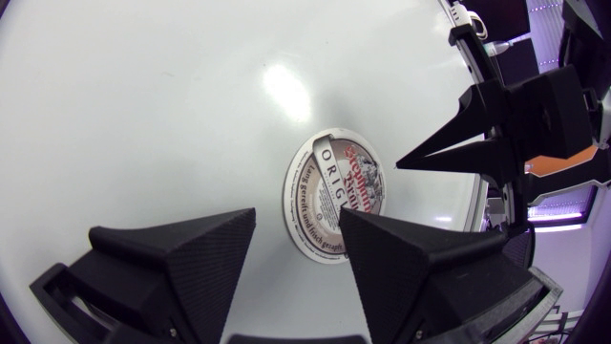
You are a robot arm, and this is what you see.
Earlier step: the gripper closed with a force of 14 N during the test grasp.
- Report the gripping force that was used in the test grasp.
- The test grasp used a force of 14 N.
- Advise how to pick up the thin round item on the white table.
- Grip it gently by its edges
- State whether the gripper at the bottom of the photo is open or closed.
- Open
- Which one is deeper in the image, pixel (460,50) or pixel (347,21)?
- pixel (347,21)
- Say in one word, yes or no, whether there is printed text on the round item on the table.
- Yes
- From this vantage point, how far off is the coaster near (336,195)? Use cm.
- 15.1 centimeters
